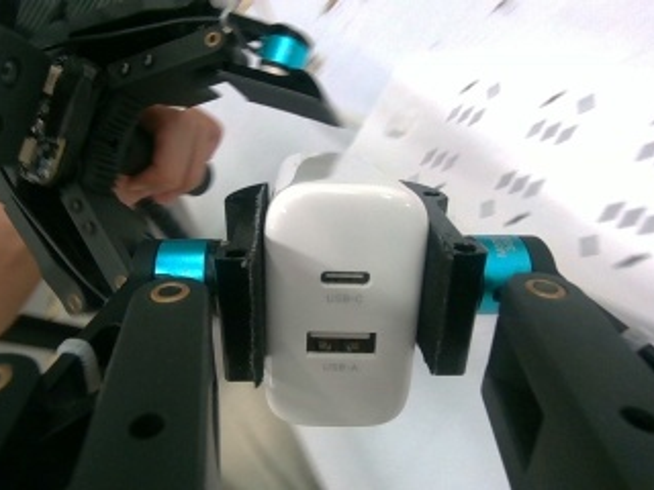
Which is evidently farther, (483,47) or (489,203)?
(483,47)

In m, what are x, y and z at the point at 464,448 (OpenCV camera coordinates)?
(0.059, 0.087, 0.194)

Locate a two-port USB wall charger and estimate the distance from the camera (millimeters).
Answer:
(344, 307), 93 millimeters

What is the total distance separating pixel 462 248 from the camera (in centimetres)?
8.5

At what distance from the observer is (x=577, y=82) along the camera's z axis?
0.188m

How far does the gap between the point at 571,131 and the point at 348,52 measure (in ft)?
0.685

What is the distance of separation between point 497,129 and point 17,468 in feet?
0.677

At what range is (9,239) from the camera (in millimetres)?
277

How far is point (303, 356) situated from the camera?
96 mm

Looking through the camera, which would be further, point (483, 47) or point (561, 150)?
point (483, 47)

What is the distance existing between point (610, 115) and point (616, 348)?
145 mm

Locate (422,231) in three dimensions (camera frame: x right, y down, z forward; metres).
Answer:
(0.019, -0.003, 0.090)

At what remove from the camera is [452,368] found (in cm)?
9.3

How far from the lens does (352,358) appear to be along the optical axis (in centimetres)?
9.7

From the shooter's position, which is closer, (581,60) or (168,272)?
(168,272)

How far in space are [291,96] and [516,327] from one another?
99 millimetres

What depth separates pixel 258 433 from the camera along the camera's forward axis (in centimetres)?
42.1

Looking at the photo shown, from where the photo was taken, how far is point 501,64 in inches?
8.43
